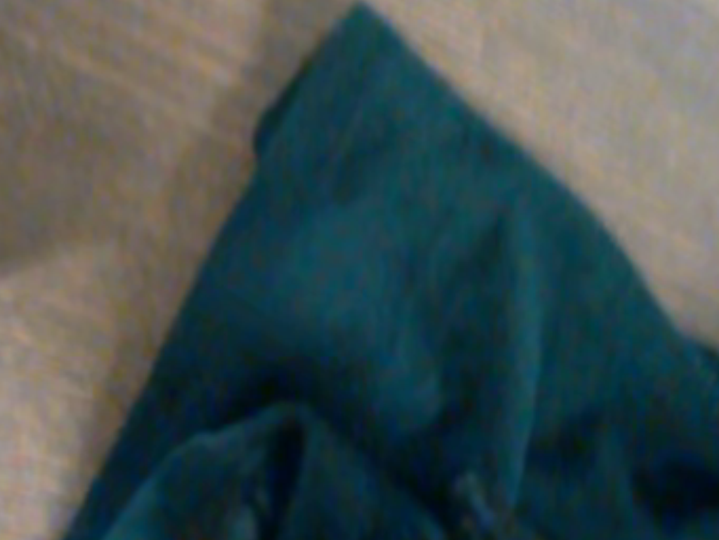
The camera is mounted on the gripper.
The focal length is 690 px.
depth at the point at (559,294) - 0.176 m
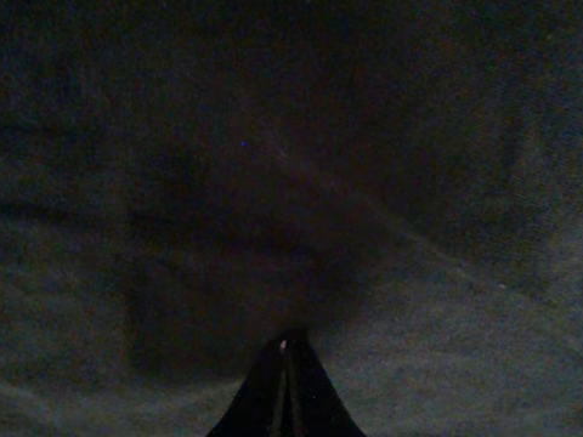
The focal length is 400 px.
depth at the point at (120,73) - 0.081 m
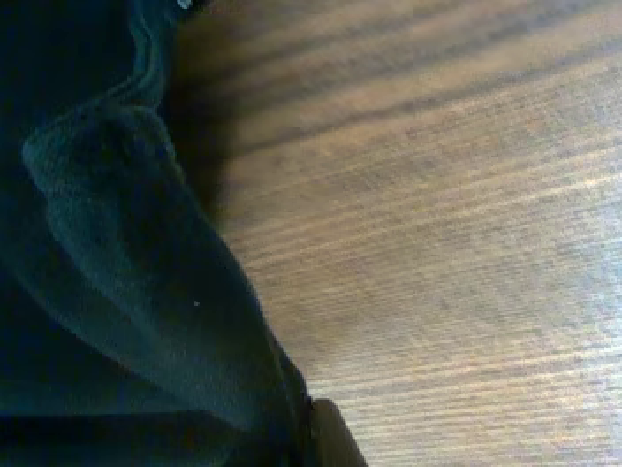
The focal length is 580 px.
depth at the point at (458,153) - 0.137 m
